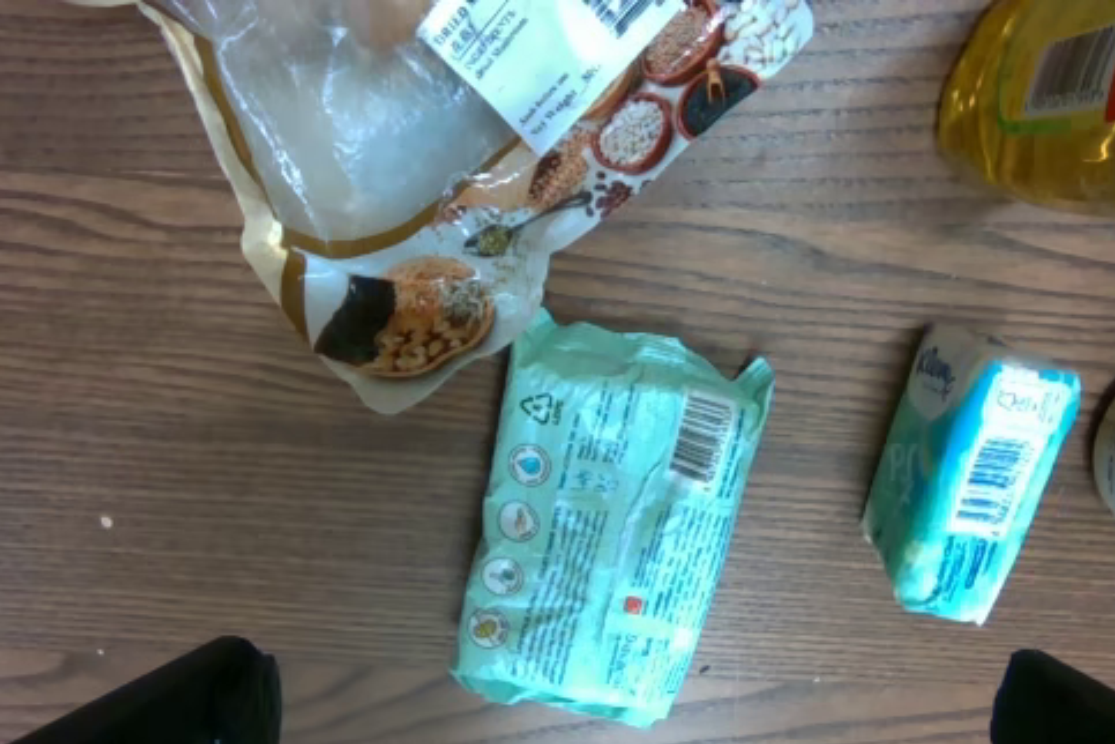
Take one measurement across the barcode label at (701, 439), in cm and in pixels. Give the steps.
True size ≈ 2.4 cm
Endpoints: (690, 478), (713, 401)
Size in the image = √((713 - 690)² + (478 - 401)²) = 80 px
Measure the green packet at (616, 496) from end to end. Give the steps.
True size ≈ 12.4 cm
Endpoints: (572, 710), (650, 335)
Size in the image = √((650 - 572)² + (710 - 335)²) = 383 px
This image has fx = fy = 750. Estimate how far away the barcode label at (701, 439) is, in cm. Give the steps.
Depth = focal length · true size / size in the image = 750 · 2.4 / 80 = 22.5 cm
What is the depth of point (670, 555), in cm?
23.1
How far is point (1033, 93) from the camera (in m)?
0.17
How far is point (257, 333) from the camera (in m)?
0.23
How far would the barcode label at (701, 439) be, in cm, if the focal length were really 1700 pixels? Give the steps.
Depth = focal length · true size / size in the image = 1700 · 2.4 / 80 = 51.0 cm
